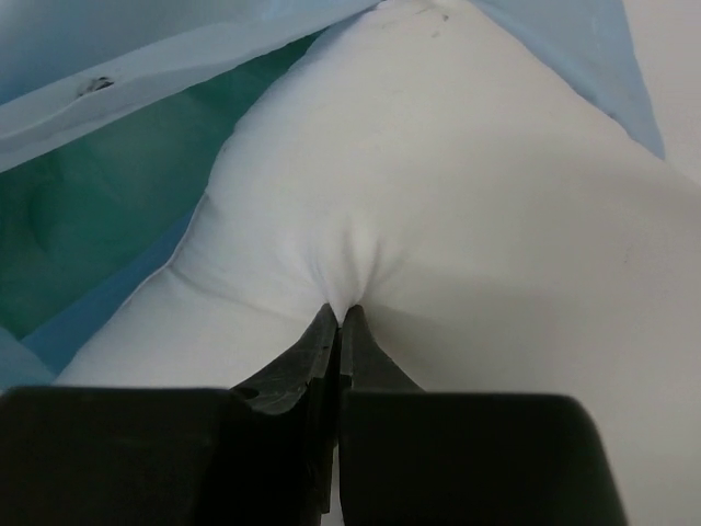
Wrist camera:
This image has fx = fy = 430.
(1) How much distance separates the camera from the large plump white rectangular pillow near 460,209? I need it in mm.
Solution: Approximately 193 millimeters.
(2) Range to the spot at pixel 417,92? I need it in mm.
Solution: Approximately 198 millimeters.
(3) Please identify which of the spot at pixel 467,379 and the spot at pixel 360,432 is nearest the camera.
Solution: The spot at pixel 360,432.
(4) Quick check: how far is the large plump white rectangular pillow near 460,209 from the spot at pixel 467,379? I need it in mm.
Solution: Approximately 76 millimeters.
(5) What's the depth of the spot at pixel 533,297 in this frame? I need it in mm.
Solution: Approximately 201 millimeters.
